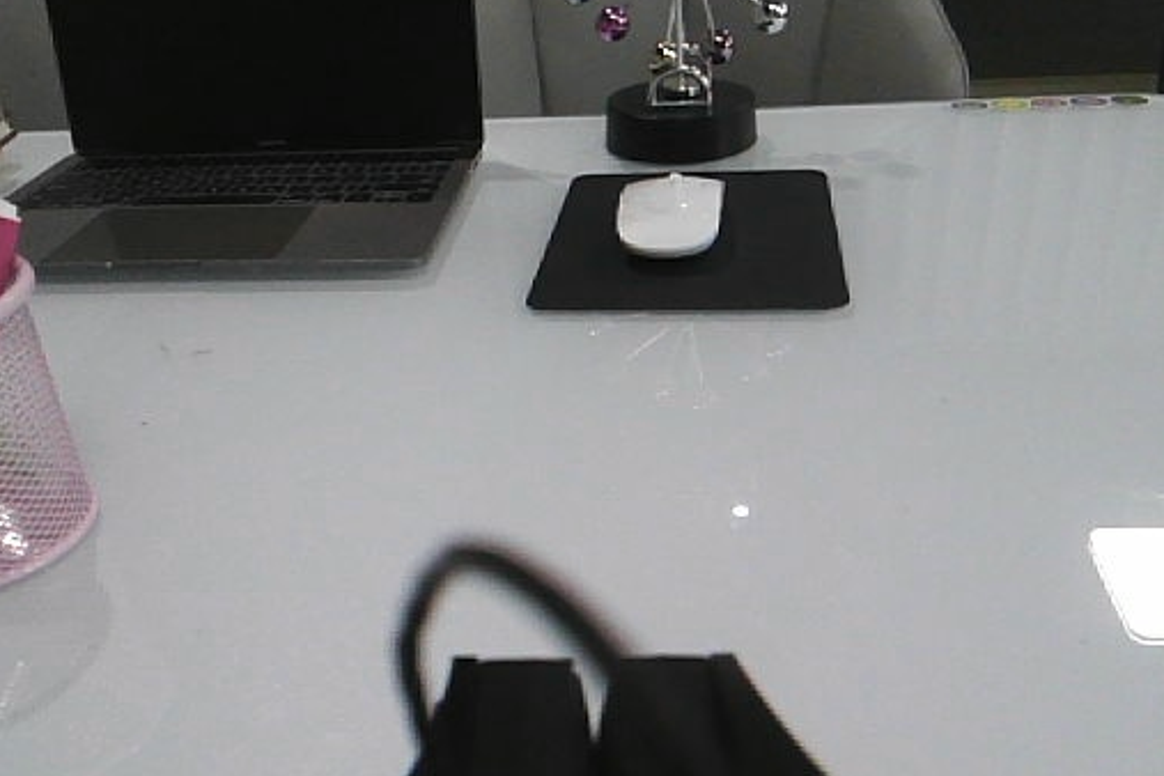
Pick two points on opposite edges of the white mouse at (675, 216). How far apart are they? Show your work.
Real span: about 5.8 cm
Edge pixels: (617, 208), (717, 222)
Span in the image = sqrt((717 - 617)^2 + (222 - 208)^2) = 101 px
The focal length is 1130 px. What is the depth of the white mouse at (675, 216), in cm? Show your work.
Distance from the camera = focal length * real span / span in the image = 1130 * 5.8 / 101 = 64.9 cm
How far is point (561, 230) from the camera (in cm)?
66.6
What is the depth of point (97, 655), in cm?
37.3
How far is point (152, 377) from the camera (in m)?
0.539
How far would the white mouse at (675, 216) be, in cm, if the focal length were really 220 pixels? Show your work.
Distance from the camera = focal length * real span / span in the image = 220 * 5.8 / 101 = 12.6 cm
